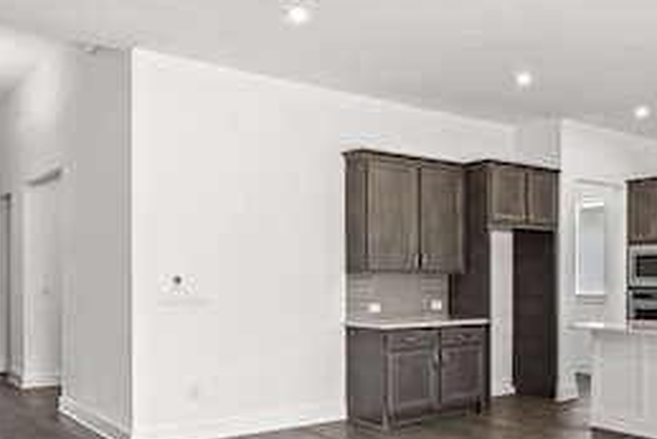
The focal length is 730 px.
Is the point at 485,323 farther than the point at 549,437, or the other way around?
the point at 485,323

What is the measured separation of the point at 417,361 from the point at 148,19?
10.6 feet

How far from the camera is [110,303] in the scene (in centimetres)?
614

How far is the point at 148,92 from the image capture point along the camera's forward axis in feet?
19.4

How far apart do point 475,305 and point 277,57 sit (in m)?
2.89

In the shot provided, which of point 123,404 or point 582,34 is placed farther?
point 123,404

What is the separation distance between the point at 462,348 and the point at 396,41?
110 inches

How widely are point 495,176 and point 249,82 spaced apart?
92.1 inches

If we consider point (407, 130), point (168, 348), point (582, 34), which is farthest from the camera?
point (407, 130)

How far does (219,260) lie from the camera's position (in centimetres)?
608

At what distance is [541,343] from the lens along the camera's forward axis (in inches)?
282

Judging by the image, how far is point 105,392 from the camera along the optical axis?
6214 mm

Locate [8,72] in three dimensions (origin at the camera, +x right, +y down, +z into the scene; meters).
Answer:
(-3.08, -1.43, 8.58)

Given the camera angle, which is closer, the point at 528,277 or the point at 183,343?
the point at 183,343

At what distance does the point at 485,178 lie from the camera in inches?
272

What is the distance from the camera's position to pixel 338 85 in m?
6.55

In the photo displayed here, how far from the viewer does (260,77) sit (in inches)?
251

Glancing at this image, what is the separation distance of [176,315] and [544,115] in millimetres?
3989

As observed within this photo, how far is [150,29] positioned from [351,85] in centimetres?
175

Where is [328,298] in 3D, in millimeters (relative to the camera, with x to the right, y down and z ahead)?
(38, 703, 6559)

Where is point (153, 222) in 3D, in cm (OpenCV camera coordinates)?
(-121, 5, 584)

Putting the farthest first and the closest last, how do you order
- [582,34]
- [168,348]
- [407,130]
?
1. [407,130]
2. [168,348]
3. [582,34]

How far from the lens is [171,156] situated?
5.96 metres
